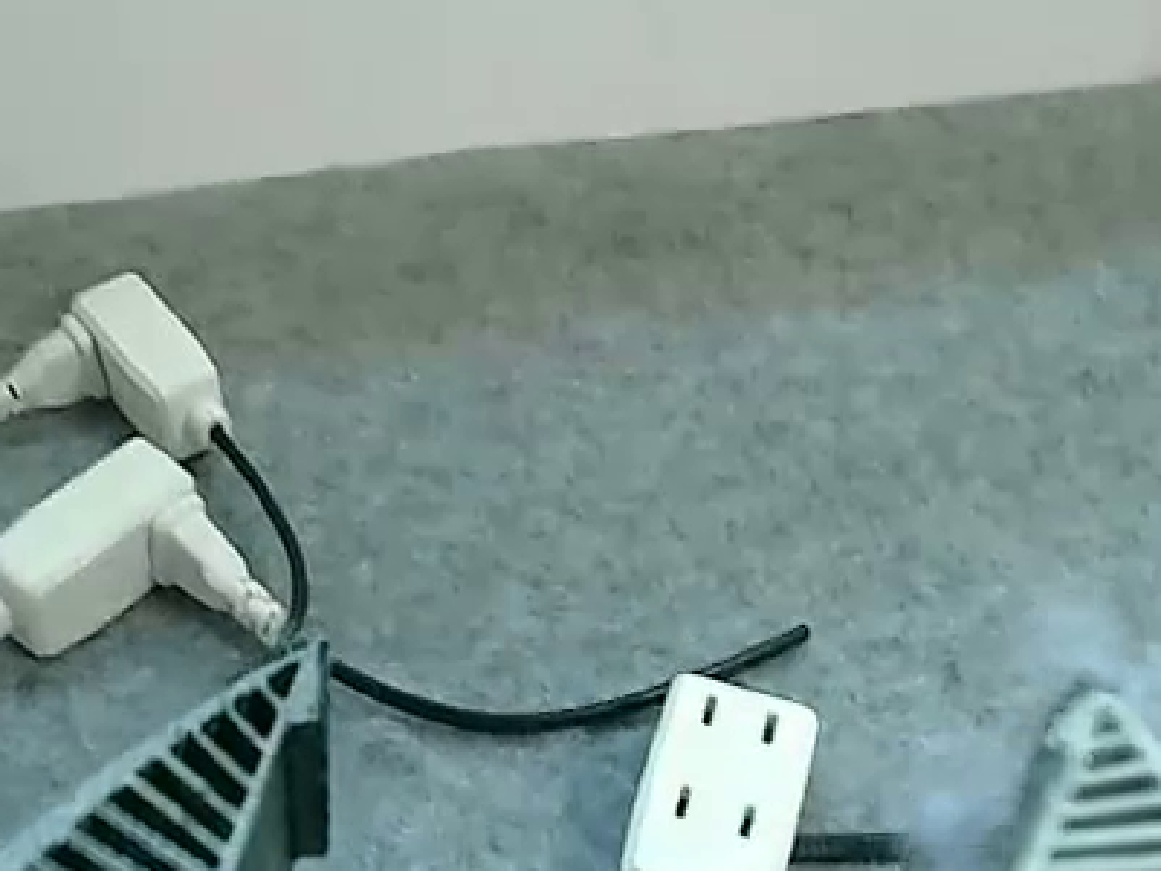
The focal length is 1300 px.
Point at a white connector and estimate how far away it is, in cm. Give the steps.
Pixel: (704, 860)
Edge pixels: (636, 809), (790, 850)
Apparent span = √((790 − 636)² + (850 − 809)²) = 159 px
True span ≈ 2.4 cm
Depth = focal length × true span / apparent span = 1300 × 2.4 / 159 = 19.6 cm
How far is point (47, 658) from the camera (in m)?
0.251
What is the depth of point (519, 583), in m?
0.261
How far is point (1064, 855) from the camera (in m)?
0.090
